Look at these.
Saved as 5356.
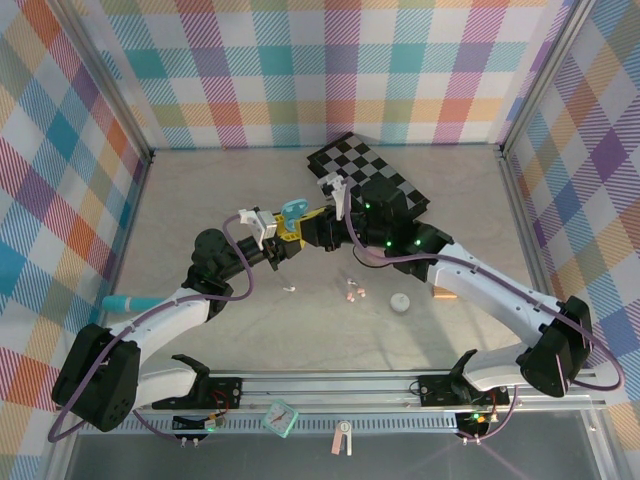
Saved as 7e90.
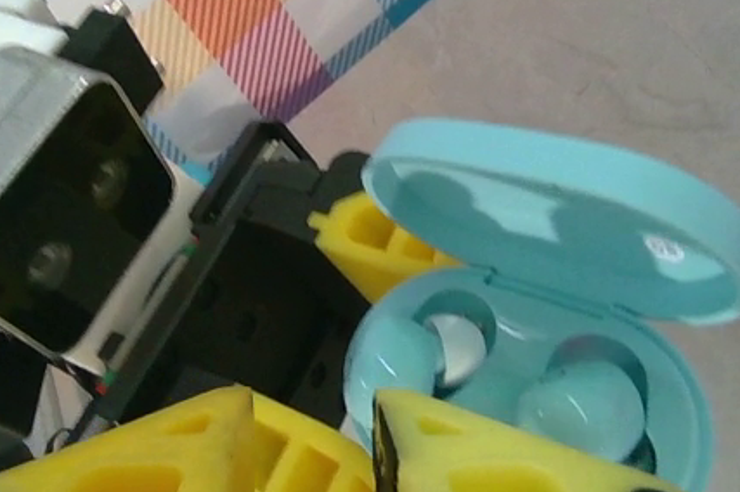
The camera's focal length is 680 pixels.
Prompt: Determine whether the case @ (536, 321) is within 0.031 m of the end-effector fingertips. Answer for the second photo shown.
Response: no

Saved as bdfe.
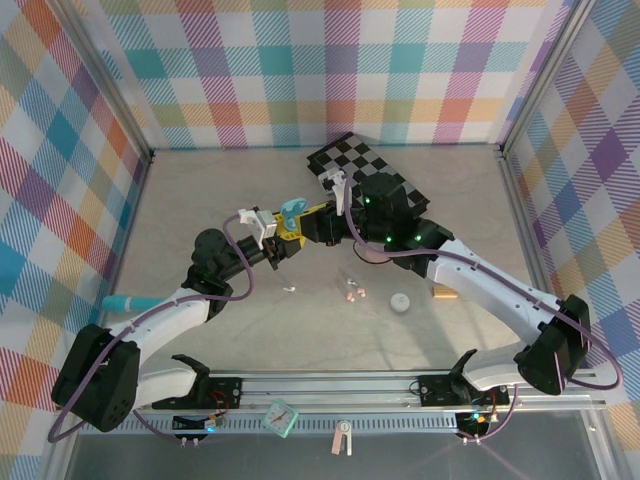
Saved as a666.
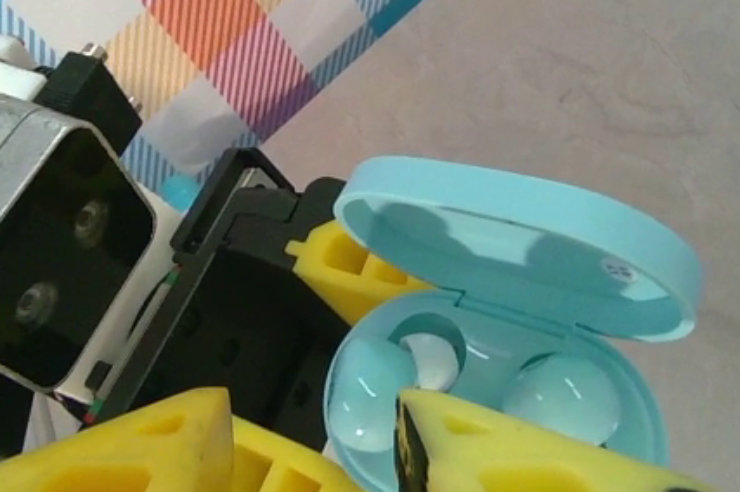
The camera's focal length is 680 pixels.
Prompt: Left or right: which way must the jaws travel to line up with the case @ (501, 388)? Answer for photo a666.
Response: right

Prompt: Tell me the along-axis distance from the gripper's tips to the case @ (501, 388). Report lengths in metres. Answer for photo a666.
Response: 0.024

